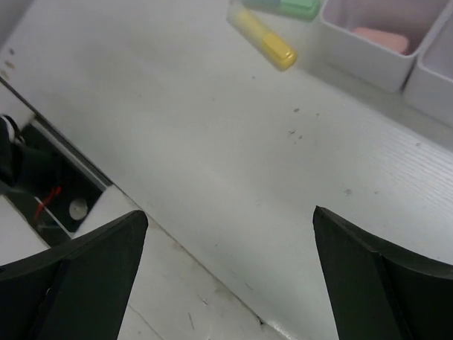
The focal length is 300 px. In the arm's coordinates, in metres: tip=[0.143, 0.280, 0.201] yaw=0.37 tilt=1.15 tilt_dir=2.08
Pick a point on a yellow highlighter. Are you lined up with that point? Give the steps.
Yellow highlighter: pixel (242, 18)
Going straight down, the gripper lands at: (287, 235)
Offset right in the image ≈ -0.036 m
Offset up in the image ≈ 0.266 m
Image right, in the arm's axes = (cos(yaw), sin(yaw)) = (cos(0.37), sin(0.37)) = (0.932, 0.362)
Image up, in the arm's axes = (-sin(yaw), cos(yaw)) = (-0.362, 0.932)
Move = offset right × image right + offset up × image up = -0.036 × (0.932, 0.362) + 0.266 × (-0.362, 0.932) = (-0.130, 0.235) m
Target = tip + move = (0.143, 0.280) + (-0.130, 0.235) = (0.013, 0.515) m
Distance to move = √((-0.130)² + 0.235²) = 0.269 m
Lined up (within 0.02 m)? 0.269 ≥ 0.02, so no
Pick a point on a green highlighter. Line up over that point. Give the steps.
Green highlighter: pixel (298, 7)
Going straight down, the gripper lands at: (287, 235)
Offset right in the image ≈ 0.034 m
Offset up in the image ≈ 0.259 m
Image right, in the arm's axes = (cos(yaw), sin(yaw)) = (cos(0.37), sin(0.37)) = (0.932, 0.362)
Image up, in the arm's axes = (-sin(yaw), cos(yaw)) = (-0.362, 0.932)
Move = offset right × image right + offset up × image up = 0.034 × (0.932, 0.362) + 0.259 × (-0.362, 0.932) = (-0.062, 0.254) m
Target = tip + move = (0.143, 0.280) + (-0.062, 0.254) = (0.081, 0.534) m
Distance to move = √((-0.062)² + 0.254²) = 0.261 m
Lined up before the move (within 0.02 m)? 0.261 ≥ 0.02, so no
